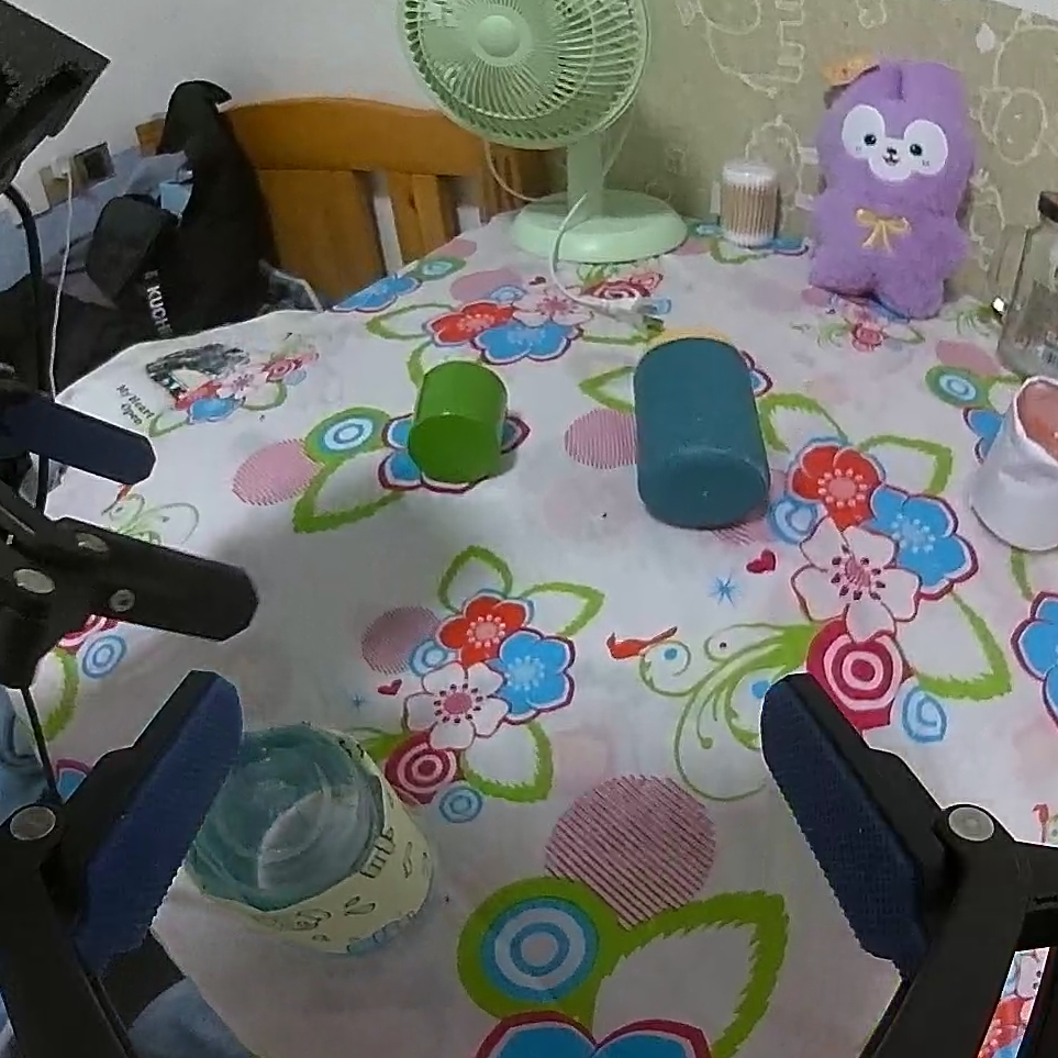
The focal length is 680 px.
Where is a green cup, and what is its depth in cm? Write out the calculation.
Location: (458, 420)
Endpoints: (451, 484), (461, 361)
Span in the image = sqrt((461 - 451)^2 + (484 - 361)^2) = 123 px
Physical span: about 6.7 cm
Distance from the camera = focal length * physical span / span in the image = 680 * 6.7 / 123 = 37.0 cm
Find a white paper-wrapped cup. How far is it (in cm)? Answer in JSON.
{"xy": [1026, 493], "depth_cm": 26.6}
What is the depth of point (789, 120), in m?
0.530
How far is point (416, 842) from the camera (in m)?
0.197
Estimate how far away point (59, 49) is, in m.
0.086
